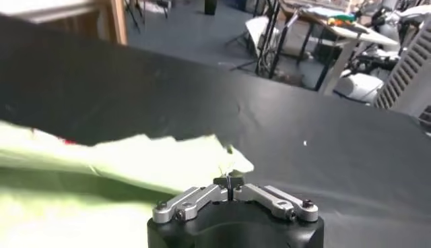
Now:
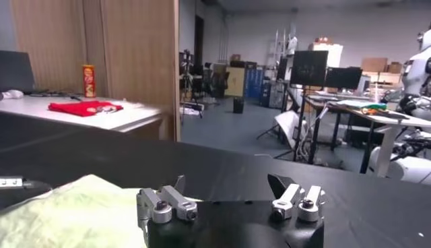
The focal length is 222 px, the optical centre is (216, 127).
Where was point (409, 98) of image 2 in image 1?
[382, 11]
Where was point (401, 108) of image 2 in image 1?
[370, 22]
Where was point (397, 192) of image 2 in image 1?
[310, 104]
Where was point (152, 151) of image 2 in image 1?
[55, 45]
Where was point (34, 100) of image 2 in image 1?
out of view
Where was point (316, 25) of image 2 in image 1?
out of view
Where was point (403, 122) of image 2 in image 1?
[361, 36]
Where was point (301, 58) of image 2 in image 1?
out of view
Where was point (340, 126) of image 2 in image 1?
[311, 38]
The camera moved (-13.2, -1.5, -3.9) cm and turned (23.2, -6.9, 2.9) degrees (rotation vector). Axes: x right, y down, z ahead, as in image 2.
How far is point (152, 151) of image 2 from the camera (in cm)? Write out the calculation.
Same point in image 1: (55, 45)
Lens distortion: small
With the camera's turn undone = (55, 45) rotated by (-23.2, 6.9, -2.9) degrees = (98, 147)
Disparity in x = 98 − 152 = -54 px
Pixels from centre = 98 − 216 = -118 px
Depth = (focal length × move right − pixels from centre × move ahead) / disparity = (222 × (-13.2) − (-118) × (-3.9)) / (-54) = (-2930.4 − 460.2) / (-54) = -3390.6 / (-54) = 62.8 cm
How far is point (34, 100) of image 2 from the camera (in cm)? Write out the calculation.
Same point in image 1: out of view, so can't triangulate
Depth ≈ 123.7 cm
